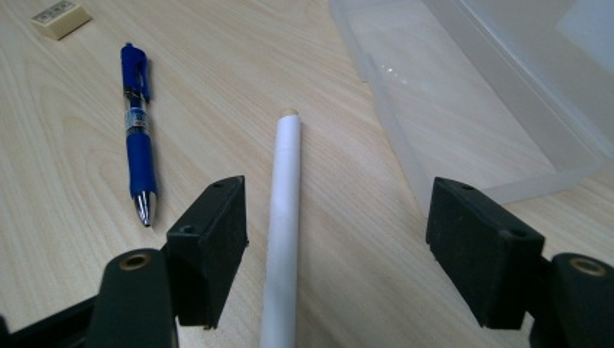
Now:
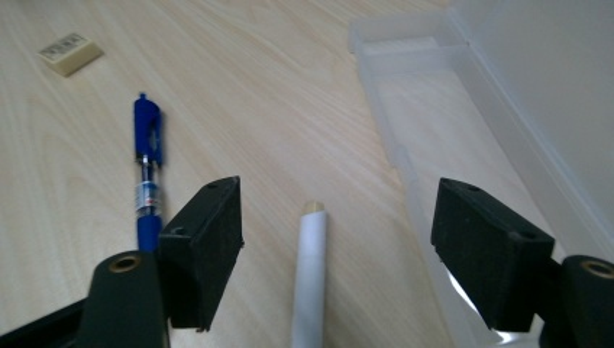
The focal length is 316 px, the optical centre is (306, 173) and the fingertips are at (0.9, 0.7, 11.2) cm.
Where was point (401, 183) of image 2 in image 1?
[372, 93]
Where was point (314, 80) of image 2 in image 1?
[289, 21]
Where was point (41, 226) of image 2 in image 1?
[41, 157]
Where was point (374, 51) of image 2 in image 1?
out of view
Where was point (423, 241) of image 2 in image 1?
[393, 136]
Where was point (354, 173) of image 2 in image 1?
[327, 89]
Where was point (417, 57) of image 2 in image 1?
out of view
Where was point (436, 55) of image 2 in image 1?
out of view
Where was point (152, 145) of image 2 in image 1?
[139, 82]
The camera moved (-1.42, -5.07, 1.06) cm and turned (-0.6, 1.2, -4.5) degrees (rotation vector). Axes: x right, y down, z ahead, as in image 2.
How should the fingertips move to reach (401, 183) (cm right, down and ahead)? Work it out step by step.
In image 1: (372, 93)
Lens distortion: small
With the camera's turn undone = (372, 93) rotated by (0.6, -1.2, 4.5) degrees = (371, 95)
Parallax in y = 95 − 183 = -88 px
Pixels from centre = 95 − 173 = -78 px
Depth = (focal length × move down − pixels from centre × move ahead) ÷ parallax = (316 × (-5.07) − (-78) × 1.06) ÷ (-88) = (-1602.12 − (-82.68)) ÷ (-88) = -1519.44 ÷ (-88) = 17.3 cm
Right of the camera = (x − centre x) × depth ÷ focal length = (401 − 306) × 17.3 ÷ 316 = 5.2 cm
Down from the camera = (y − centre y) × depth ÷ focal length = (183 − 173) × 17.3 ÷ 316 = 0.5 cm
From the fingertips = (right, down, depth) − fingertips = (5.2, 0.5, 17.3) − (0.9, 0.7, 11.2) = (4.3, -0.2, 6.1) cm
Would the fingertips close on that exact spot? no
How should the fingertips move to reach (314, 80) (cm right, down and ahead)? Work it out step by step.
In image 1: (289, 21)
Lens distortion: small
With the camera's turn undone = (289, 21) rotated by (0.6, -1.2, 4.5) degrees = (294, 16)
Parallax in y = 16 − 80 = -64 px
Pixels from centre = 16 − 173 = -157 px
Depth = (focal length × move down − pixels from centre × move ahead) ÷ parallax = (316 × (-5.07) − (-157) × 1.06) ÷ (-64) = (-1602.12 − (-166.42)) ÷ (-64) = -1435.7 ÷ (-64) = 22.4 cm
Right of the camera = (x − centre x) × depth ÷ focal length = (314 − 306) × 22.4 ÷ 316 = 0.6 cm
Down from the camera = (y − centre y) × depth ÷ focal length = (80 − 173) × 22.4 ÷ 316 = -6.6 cm
From the fingertips = (right, down, depth) − fingertips = (0.6, -6.6, 22.4) − (0.9, 0.7, 11.2) = (-0.3, -7.3, 11.2) cm
Would the fingertips close on that exact spot? no
